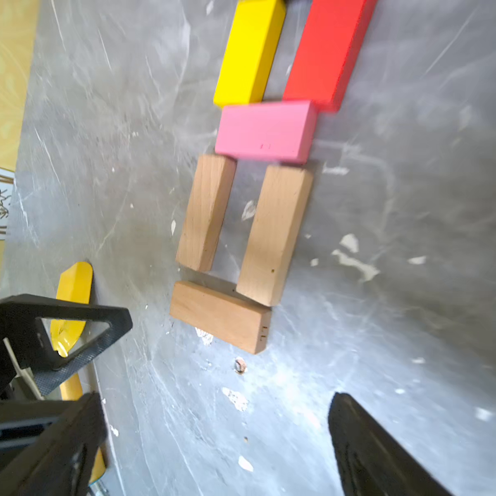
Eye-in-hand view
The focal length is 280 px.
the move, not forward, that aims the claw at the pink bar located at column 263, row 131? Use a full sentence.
You point straight at the pink bar located at column 263, row 131 after moving 1.2 inches to the right and 2.8 inches up.
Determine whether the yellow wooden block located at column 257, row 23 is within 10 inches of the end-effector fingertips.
Yep.
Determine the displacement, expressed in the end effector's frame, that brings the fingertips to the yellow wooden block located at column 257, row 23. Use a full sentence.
Using the gripper's own axes, the move from the fingertips to the yellow wooden block located at column 257, row 23 is 1.1 inches to the right, 5.0 inches up and 5.8 inches forward.
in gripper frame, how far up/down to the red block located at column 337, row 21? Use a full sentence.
The TCP, moving up or down in the end effector's frame to center on the red block located at column 337, row 21, needs to go 4.8 inches up.
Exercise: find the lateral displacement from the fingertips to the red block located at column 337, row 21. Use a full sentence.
Taken left-right from the claw, the red block located at column 337, row 21 is located 2.5 inches to the right.
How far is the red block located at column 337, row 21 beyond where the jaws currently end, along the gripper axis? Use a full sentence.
Counting only the direction the gripper points, the red block located at column 337, row 21 is ahead of the jaw tips by 4.5 inches.
